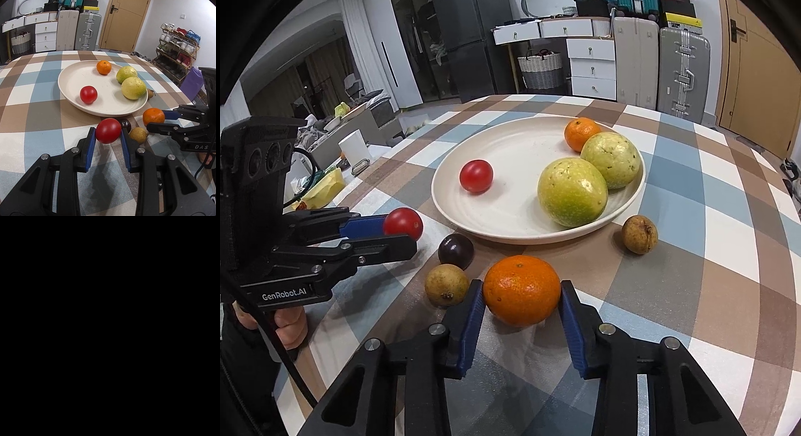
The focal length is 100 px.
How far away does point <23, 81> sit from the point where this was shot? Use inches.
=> 7.2 inches
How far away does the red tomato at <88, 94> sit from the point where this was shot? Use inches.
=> 6.5 inches
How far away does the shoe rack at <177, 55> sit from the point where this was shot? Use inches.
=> 44.0 inches
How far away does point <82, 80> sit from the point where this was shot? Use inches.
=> 8.8 inches
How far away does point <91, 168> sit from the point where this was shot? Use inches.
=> 4.4 inches
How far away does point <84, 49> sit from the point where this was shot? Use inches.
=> 66.5 inches
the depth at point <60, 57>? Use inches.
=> 11.8 inches
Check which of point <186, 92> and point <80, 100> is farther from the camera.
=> point <186, 92>
